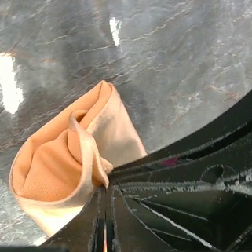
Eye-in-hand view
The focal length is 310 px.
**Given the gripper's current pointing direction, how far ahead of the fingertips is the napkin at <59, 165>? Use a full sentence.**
The along-axis distance from the fingertips to the napkin at <59, 165> works out to 0.8 cm.

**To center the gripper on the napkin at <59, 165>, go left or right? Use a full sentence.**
Horizontally, the napkin at <59, 165> is offset from the gripper to the left.

